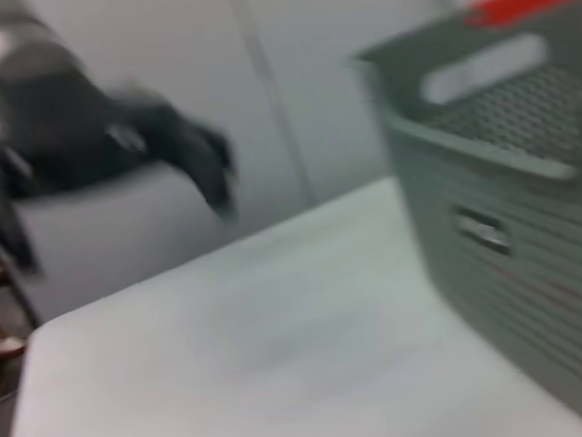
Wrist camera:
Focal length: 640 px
camera-to-spot at (x=402, y=368) distance:
0.45 m
the spot at (x=237, y=197) z distance from camera:
0.85 m
depth of the spot at (x=288, y=114):
0.82 m
larger camera distance the spot at (x=283, y=381) or the spot at (x=141, y=234):
the spot at (x=141, y=234)
